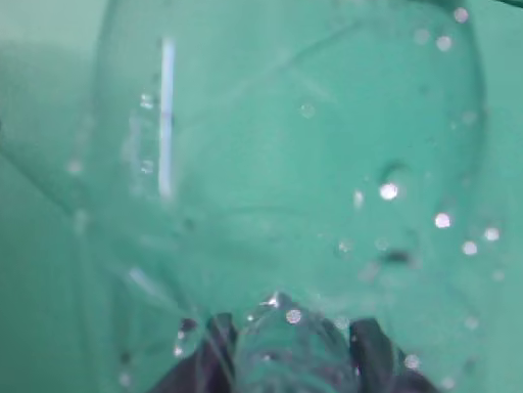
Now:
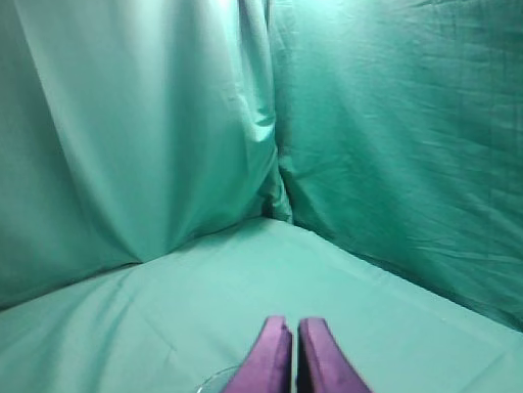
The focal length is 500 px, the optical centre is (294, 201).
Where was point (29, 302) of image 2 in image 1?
out of view
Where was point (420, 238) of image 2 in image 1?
out of view
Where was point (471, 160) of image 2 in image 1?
out of view
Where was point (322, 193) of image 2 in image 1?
out of view
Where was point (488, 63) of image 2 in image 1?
out of view
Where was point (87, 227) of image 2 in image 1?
out of view
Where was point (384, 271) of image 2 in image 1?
out of view
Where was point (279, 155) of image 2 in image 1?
out of view
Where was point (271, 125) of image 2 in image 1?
out of view
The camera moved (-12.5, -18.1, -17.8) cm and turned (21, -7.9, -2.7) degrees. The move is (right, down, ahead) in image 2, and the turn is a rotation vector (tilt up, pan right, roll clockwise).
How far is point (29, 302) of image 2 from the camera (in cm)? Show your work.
Match in image 1: out of view, so can't triangulate
Depth: about 82.1 cm
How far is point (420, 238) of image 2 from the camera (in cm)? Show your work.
Match in image 1: out of view, so can't triangulate
Depth: about 76.9 cm
